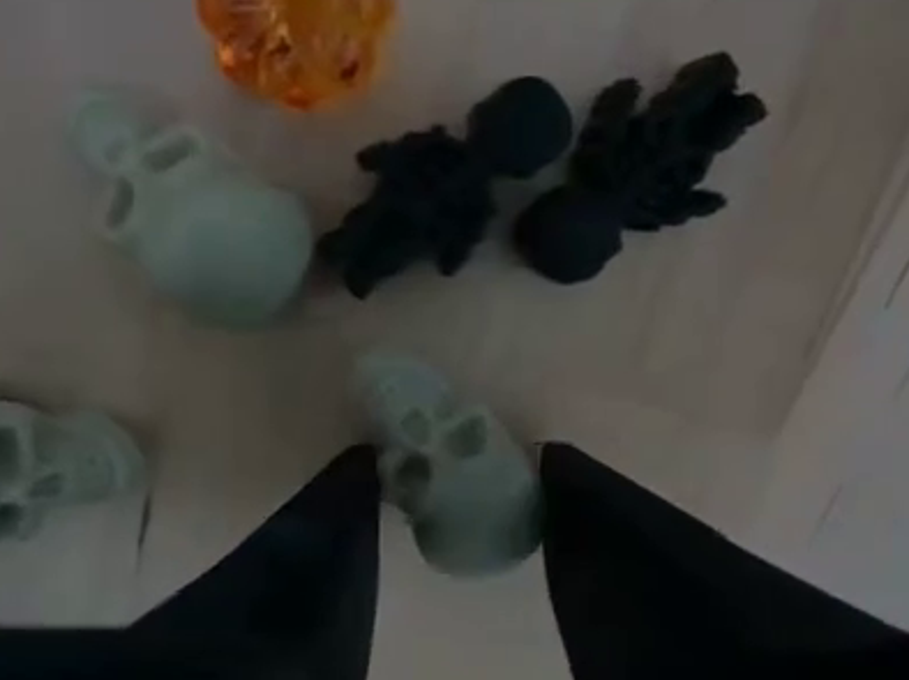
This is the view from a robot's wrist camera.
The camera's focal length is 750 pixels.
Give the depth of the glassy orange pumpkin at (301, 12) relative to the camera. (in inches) approximately 3.3 inches
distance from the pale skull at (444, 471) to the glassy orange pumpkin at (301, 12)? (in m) approximately 0.056 meters
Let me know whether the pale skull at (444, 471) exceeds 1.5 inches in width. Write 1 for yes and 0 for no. 0
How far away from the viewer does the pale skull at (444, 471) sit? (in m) approximately 0.092 meters
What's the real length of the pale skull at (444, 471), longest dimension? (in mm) approximately 27 millimeters
